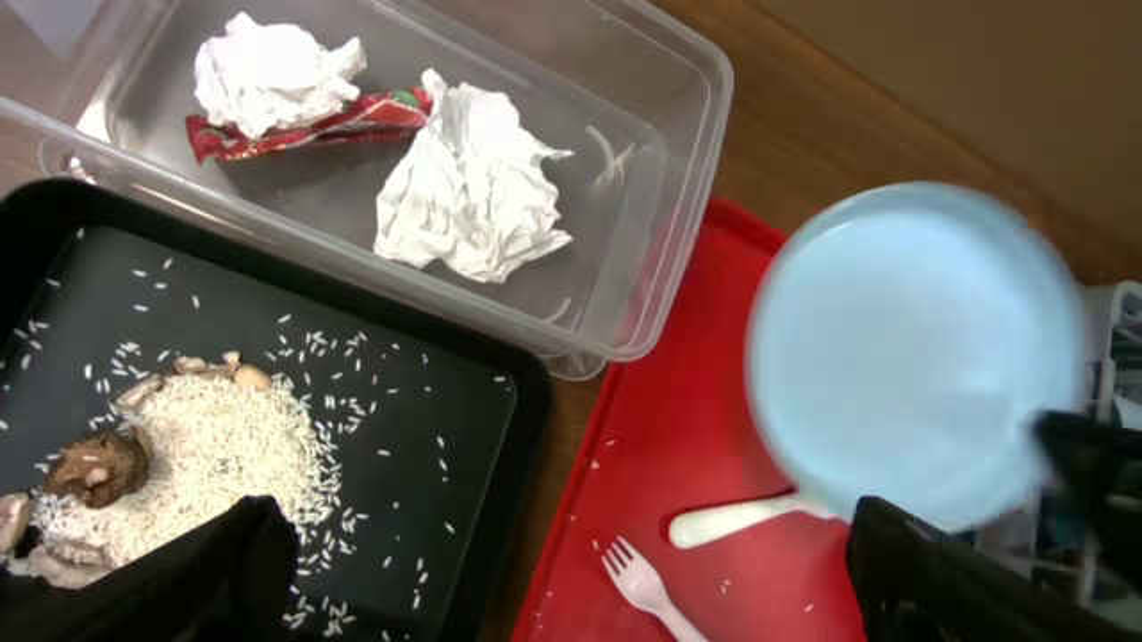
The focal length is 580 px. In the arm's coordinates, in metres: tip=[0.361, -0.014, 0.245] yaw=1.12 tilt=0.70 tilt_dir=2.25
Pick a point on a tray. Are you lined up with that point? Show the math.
Tray: pixel (457, 389)
Where the gripper would land if lowered vertically: (421, 449)
Gap right in the picture ~ 0.020 m
Gap up in the picture ~ 0.035 m
Picture right, in the arm's axes = (cos(yaw), sin(yaw)) = (cos(1.12), sin(1.12)) = (0.436, 0.900)
Picture up, in the arm's axes = (-sin(yaw), cos(yaw)) = (-0.900, 0.436)
Move = gap right * picture right + gap up * picture up = 0.020 * (0.436, 0.900) + 0.035 * (-0.900, 0.436) = (-0.023, 0.033) m
Goal = tip + move = (0.361, -0.014) + (-0.023, 0.033) = (0.338, 0.019) m
Length of the move = sqrt((-0.023)**2 + 0.033**2) = 0.040 m
Lined up (within 0.02 m)? 0.040 >= 0.02, so no
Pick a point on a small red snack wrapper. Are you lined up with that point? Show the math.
Small red snack wrapper: pixel (382, 116)
Where the gripper would land if lowered vertically: (421, 449)
Gap right in the picture ~ -0.033 m
Gap up in the picture ~ 0.184 m
Picture right, in the arm's axes = (cos(yaw), sin(yaw)) = (cos(1.12), sin(1.12)) = (0.436, 0.900)
Picture up, in the arm's axes = (-sin(yaw), cos(yaw)) = (-0.900, 0.436)
Move = gap right * picture right + gap up * picture up = -0.033 * (0.436, 0.900) + 0.184 * (-0.900, 0.436) = (-0.180, 0.051) m
Goal = tip + move = (0.361, -0.014) + (-0.180, 0.051) = (0.181, 0.037) m
Length of the move = sqrt((-0.180)**2 + 0.051**2) = 0.187 m
Lined up (within 0.02 m)? 0.187 >= 0.02, so no
